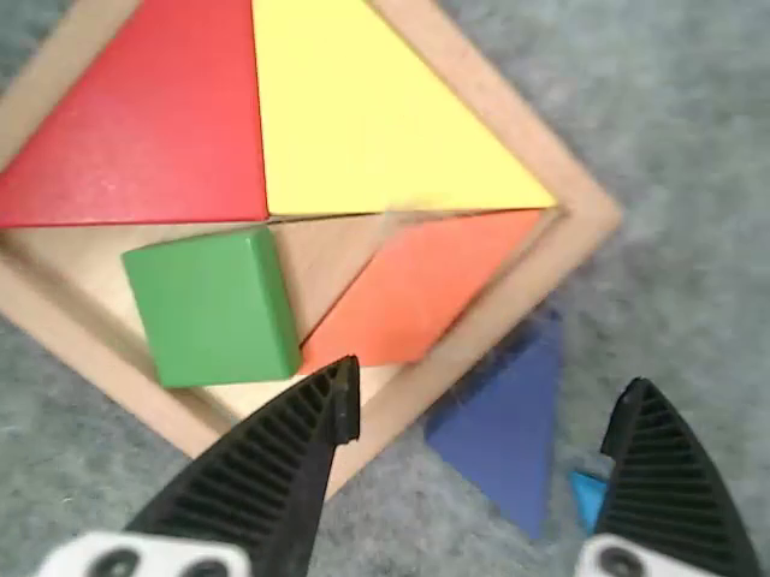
Q: Which direction, left or right, would a camera pan that heads toward the wooden tray at pixel (63, 283)?
(a) right (b) left
A: (b) left
Q: Suppose a fan blew on the green square from the side that faces away from the centre of the picture. Which way would it get pushed, right or left?
(a) right (b) left
A: (a) right
Q: If the photo were flipped upside down, which of the blue triangle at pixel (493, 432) or the green square would end up nearer the top edge?
(a) the blue triangle (b) the green square
A: (a) the blue triangle
Q: Suppose the blue triangle was accidentally set down in the green square's spot. To return it, should it go right or left in this view?
(a) right (b) left
A: (a) right
Q: If rows were numbered upward starting from the bottom edge, which of the blue triangle or the green square would be in a lower-numbered row?
(a) the green square (b) the blue triangle
A: (b) the blue triangle
Q: If the wooden tray at pixel (63, 283) slid sideways at a constant speed, which way, right or left, would get it out of the photo sooner?
(a) left (b) right
A: (a) left
